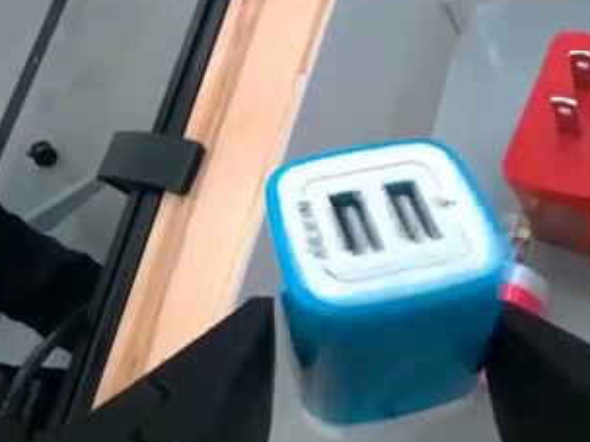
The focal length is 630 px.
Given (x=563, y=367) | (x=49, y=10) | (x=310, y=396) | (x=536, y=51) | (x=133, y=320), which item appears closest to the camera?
(x=563, y=367)

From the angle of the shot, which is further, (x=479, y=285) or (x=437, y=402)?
(x=437, y=402)

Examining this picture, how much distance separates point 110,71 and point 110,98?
0.091 metres

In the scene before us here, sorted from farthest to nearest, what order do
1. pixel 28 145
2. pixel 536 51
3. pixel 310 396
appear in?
pixel 28 145, pixel 536 51, pixel 310 396

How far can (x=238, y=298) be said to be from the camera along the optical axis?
0.169 meters

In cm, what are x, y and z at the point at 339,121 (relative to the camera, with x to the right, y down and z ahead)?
(1.4, -3.0, 19.4)

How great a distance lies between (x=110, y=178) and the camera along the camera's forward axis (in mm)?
316

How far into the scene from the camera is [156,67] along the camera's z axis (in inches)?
64.02

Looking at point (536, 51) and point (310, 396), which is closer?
point (310, 396)

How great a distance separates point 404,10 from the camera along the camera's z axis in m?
0.219

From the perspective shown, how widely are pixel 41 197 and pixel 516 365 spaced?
172.0cm

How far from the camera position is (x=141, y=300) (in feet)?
0.951

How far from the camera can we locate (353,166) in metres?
0.099

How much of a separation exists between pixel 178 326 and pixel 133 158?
88 mm

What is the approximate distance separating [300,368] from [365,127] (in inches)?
4.80

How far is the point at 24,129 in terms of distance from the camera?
71.12 inches

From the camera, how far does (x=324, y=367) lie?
0.093m

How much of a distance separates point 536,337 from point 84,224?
155.4 centimetres

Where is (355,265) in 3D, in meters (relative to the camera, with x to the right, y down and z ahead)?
(0.008, 0.006, 0.088)

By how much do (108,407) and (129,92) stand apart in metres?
1.667

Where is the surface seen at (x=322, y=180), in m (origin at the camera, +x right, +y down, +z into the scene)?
(0.004, -0.006, 0.098)

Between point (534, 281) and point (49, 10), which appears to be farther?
point (49, 10)

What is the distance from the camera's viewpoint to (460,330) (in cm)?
9.1
